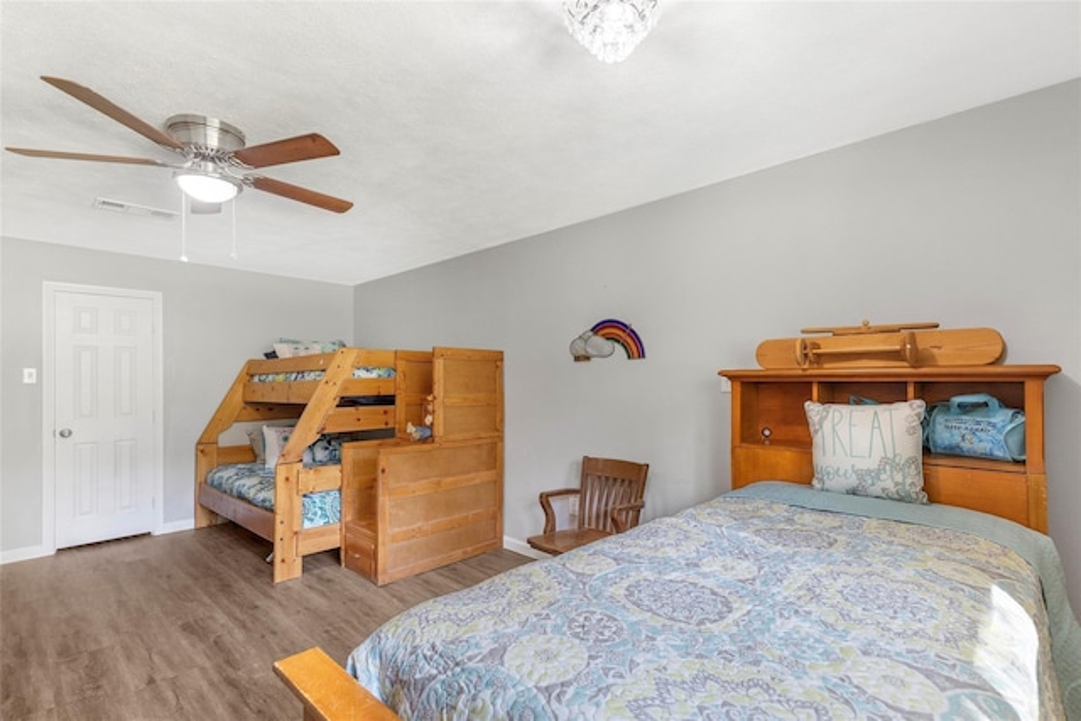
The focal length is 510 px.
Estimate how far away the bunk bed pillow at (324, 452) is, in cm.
431.2
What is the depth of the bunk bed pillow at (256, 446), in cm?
493.4
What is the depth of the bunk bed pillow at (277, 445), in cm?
447.3
